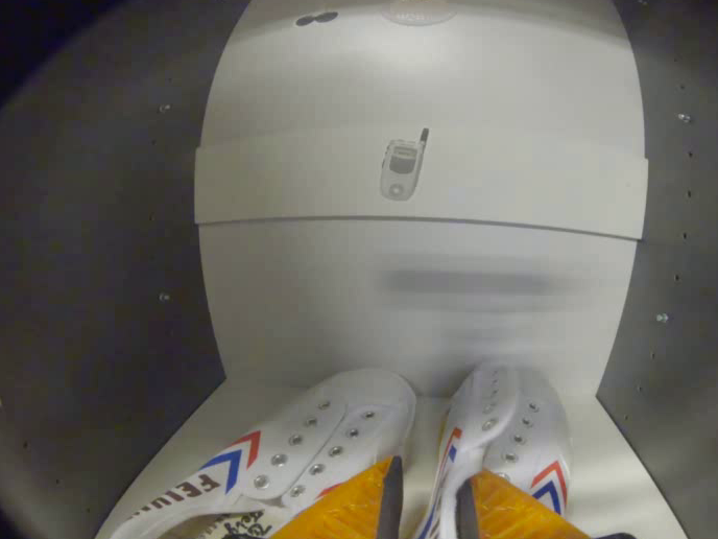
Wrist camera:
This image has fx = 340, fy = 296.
Prompt: How far back from the lens is pixel (192, 301)? (in cm) Return JSON.
Response: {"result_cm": 25.4}

Prompt: Would you say pixel (389, 173) lies more than 10 centimeters from where the camera is? Return JSON.
Response: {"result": true}

Prompt: What distance separates pixel (365, 164) from the camera? (in cm) Return JSON.
Response: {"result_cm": 21.8}

Prompt: Does the camera see pixel (151, 322) at a greater distance than pixel (578, 145)? Return JSON.
Response: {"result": true}

Prompt: How far apart, point to point, are pixel (389, 173) and pixel (578, 145)? (in cm) Return JSON.
Response: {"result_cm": 12.8}

Prompt: I'd like to know the distance between pixel (151, 322) and pixel (209, 282). (in cm) Return JSON.
Response: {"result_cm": 6.7}

Prompt: From where this photo was taken, how far away is pixel (209, 282)? (in cm) Return JSON.
Response: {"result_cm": 26.6}

